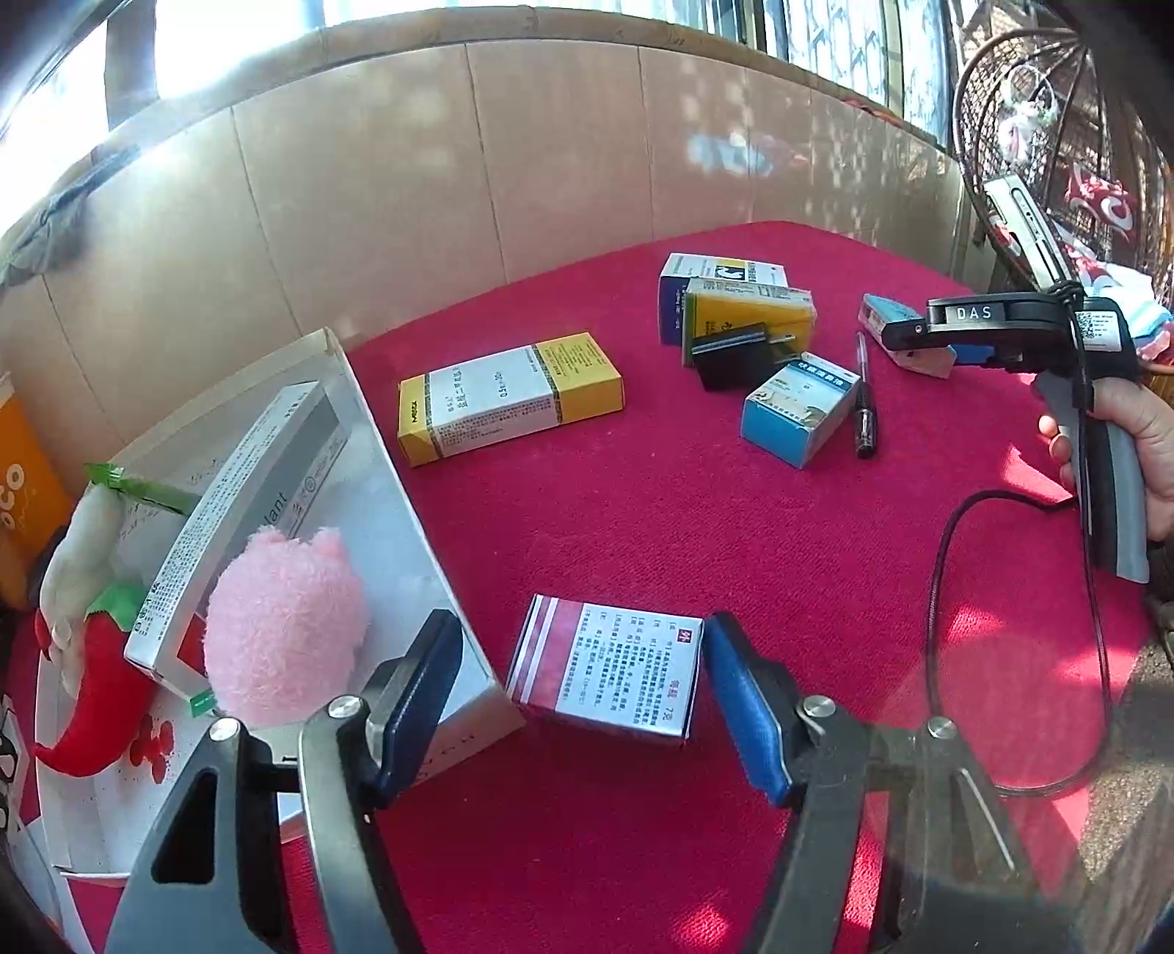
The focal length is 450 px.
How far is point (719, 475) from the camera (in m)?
0.199
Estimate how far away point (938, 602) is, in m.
0.138
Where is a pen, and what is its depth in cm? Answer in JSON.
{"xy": [866, 409], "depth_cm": 20.9}
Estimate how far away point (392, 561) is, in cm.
18.1
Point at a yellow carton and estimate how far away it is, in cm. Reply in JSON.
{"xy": [503, 395], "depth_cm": 21.9}
